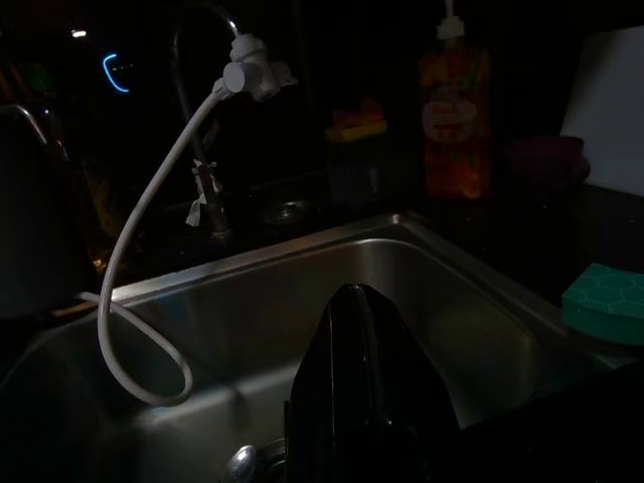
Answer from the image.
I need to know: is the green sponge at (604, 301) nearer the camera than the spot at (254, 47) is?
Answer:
Yes.
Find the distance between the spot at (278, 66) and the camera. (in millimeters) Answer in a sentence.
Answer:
The range from the camera to the spot at (278, 66) is 442 millimeters.
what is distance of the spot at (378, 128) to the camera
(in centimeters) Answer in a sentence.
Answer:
The range from the camera to the spot at (378, 128) is 60.5 centimeters.
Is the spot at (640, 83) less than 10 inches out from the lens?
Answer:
No.
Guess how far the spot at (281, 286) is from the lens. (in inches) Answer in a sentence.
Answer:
The camera sees the spot at (281, 286) at a depth of 23.1 inches.
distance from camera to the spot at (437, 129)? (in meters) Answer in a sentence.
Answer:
The spot at (437, 129) is at a depth of 0.564 meters.
